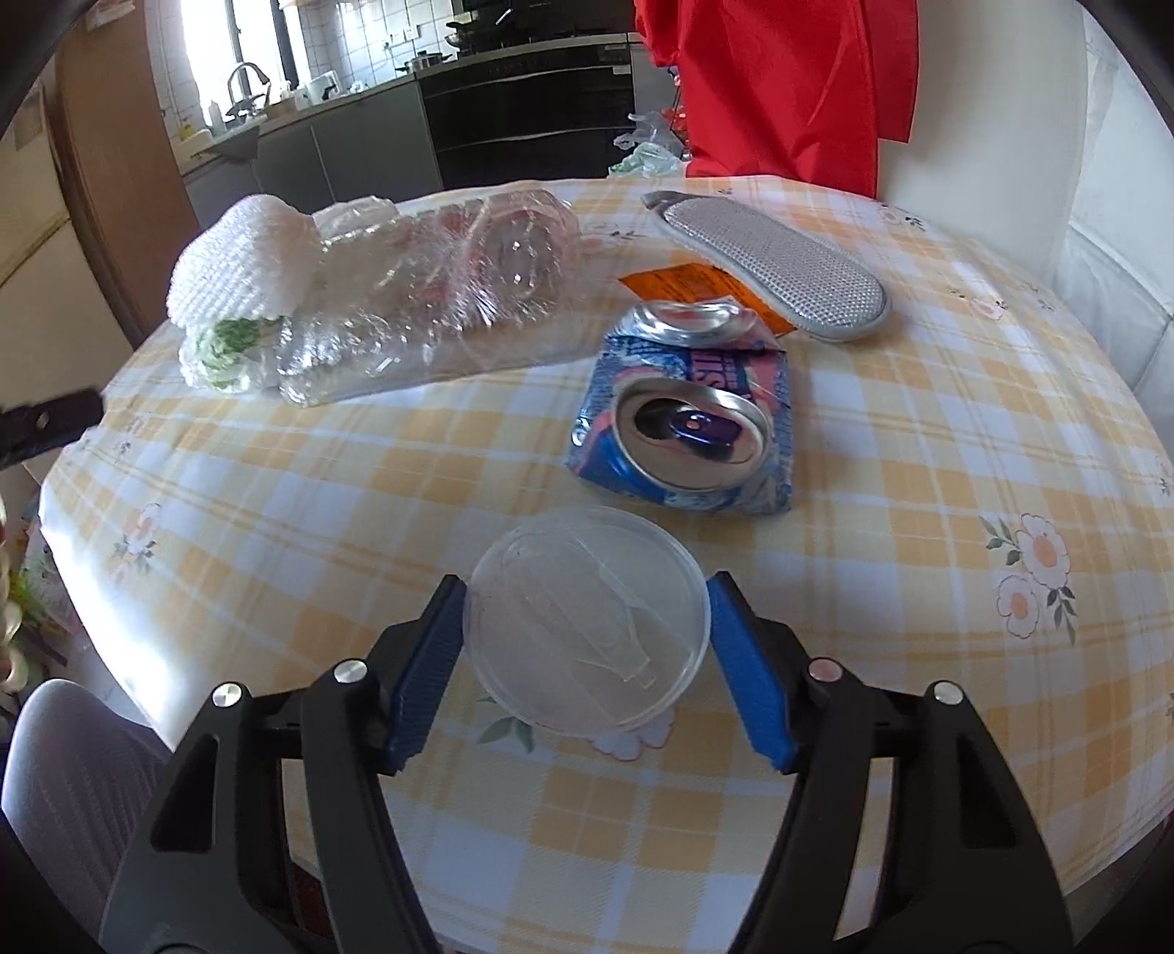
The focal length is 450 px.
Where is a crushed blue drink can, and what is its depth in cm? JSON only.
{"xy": [682, 419], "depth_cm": 14.3}
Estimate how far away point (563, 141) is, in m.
1.511
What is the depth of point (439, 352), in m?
0.205
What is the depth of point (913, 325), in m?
0.220
